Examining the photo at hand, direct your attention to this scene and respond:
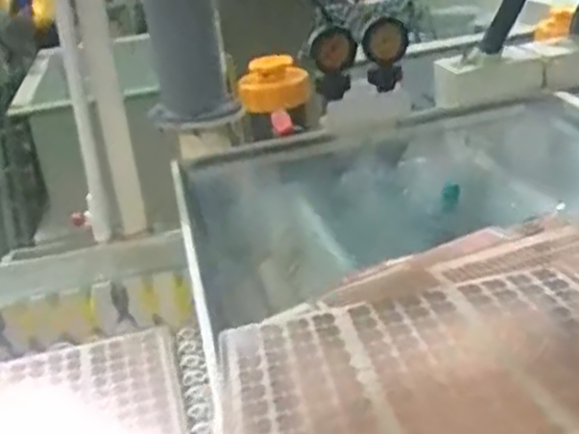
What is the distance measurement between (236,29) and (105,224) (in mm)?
961

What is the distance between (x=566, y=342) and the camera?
0.562 metres

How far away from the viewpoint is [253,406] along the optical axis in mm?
548

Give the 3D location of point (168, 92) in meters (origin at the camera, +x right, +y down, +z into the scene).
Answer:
(-0.197, -0.202, 1.187)

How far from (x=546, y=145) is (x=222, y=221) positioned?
53.7 centimetres

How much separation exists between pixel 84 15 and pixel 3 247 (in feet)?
5.637

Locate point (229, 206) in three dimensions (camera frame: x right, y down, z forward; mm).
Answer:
(-89, -15, 1097)

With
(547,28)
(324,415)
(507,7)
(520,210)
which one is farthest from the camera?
(547,28)

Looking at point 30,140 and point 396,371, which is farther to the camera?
point 30,140

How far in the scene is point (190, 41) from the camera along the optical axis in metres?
1.156

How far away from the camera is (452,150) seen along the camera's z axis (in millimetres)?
1188

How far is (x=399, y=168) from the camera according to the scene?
1.082m

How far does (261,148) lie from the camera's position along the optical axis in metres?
1.129

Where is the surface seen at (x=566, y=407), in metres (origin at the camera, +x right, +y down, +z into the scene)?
(0.180, 0.124, 0.475)

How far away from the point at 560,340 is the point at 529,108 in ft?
2.263

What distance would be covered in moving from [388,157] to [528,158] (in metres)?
0.237

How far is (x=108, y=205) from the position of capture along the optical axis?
112.8 cm

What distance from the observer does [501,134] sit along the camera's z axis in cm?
119.1

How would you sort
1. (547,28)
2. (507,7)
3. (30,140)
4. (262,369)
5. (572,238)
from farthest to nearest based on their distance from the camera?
(30,140), (547,28), (507,7), (572,238), (262,369)

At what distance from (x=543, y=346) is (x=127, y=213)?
73.9cm

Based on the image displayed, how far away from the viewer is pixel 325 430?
49.9 centimetres

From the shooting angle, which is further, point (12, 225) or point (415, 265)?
point (12, 225)

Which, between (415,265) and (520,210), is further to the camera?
(520,210)
